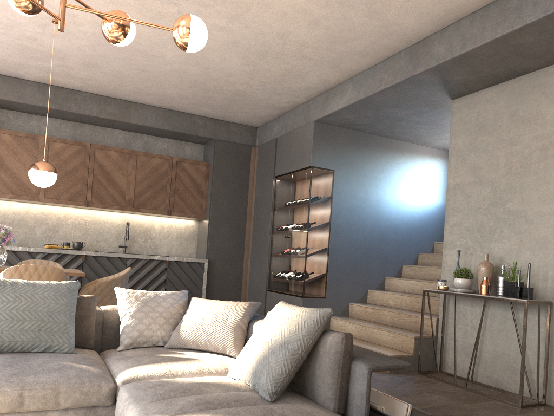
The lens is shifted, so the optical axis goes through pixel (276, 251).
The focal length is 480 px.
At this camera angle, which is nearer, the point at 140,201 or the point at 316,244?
the point at 316,244

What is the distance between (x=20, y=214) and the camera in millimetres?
6429

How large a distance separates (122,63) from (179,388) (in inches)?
170

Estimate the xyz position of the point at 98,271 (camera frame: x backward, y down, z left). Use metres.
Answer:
(-6.35, 0.26, 2.38)

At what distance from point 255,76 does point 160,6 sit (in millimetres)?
1554

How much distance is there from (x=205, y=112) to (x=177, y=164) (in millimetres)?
860

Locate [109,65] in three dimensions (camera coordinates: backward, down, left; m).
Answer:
(-5.37, -2.09, 1.89)

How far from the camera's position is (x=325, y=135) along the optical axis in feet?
19.7

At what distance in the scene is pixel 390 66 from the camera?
4648mm

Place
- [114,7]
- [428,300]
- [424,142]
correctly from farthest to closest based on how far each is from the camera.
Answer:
[424,142]
[428,300]
[114,7]

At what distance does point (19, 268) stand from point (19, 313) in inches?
39.8

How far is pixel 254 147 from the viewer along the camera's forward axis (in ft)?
24.3

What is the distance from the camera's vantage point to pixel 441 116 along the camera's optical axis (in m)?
5.41

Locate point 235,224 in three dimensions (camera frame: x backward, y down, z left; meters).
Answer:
(-7.28, -0.42, 0.63)

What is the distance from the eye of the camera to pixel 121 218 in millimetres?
7018

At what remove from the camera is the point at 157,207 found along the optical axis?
272 inches

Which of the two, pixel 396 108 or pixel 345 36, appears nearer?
pixel 345 36

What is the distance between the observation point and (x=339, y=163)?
6089 millimetres

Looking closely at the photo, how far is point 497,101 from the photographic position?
4.40 metres

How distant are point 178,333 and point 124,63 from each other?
3.60 metres

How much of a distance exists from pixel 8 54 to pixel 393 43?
4.13 meters

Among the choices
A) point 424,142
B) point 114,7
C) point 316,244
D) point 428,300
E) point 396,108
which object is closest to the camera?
point 114,7

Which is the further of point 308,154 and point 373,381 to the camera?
point 308,154
